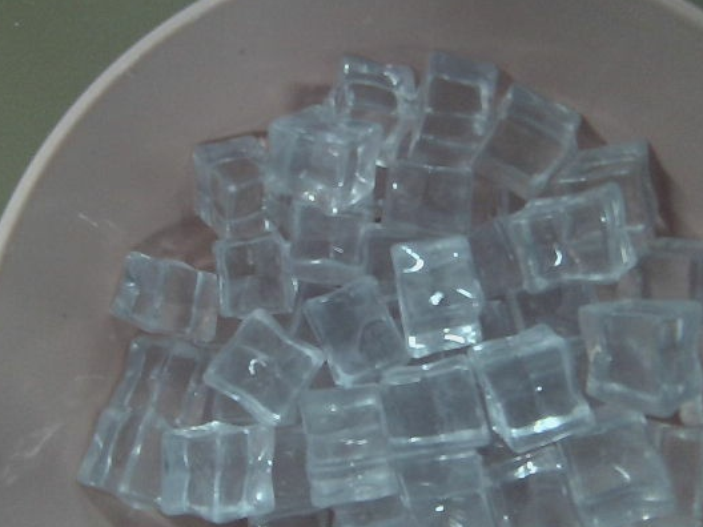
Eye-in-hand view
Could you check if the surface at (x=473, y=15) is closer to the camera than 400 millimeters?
yes
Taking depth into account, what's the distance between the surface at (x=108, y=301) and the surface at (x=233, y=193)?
approx 45 millimeters
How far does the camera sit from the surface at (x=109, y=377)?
165 millimeters from the camera.
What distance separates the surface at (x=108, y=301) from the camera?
About 164 millimeters.
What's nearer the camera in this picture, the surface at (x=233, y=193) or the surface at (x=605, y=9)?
The closer one is the surface at (x=605, y=9).
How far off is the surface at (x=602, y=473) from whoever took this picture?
Approximately 156 millimeters.
